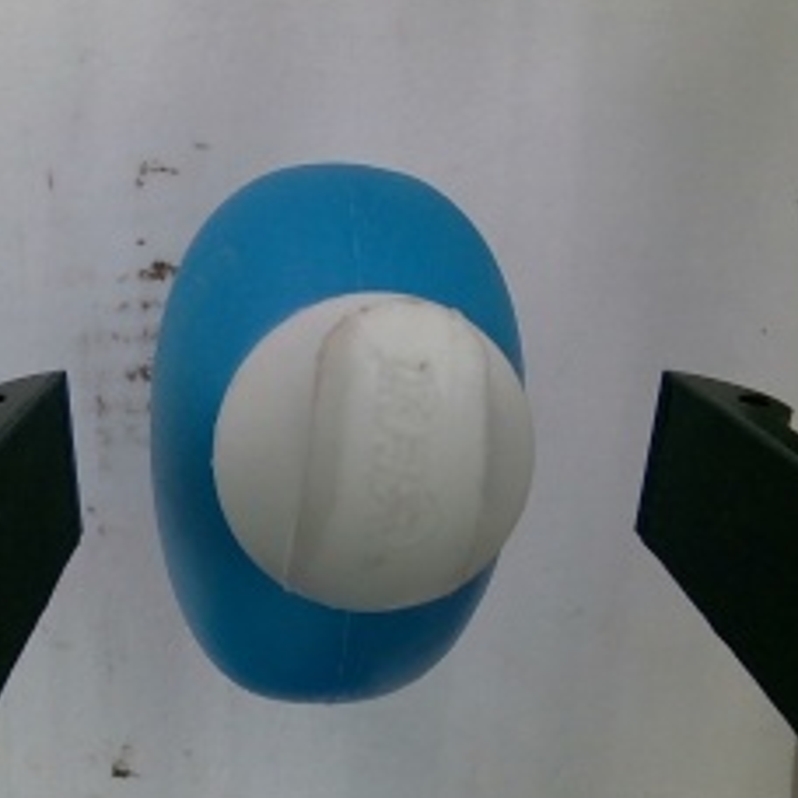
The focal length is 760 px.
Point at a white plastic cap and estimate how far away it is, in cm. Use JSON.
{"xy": [372, 453], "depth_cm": 6.7}
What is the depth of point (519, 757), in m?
0.28
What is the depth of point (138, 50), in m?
0.25
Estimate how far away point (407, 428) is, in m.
0.07
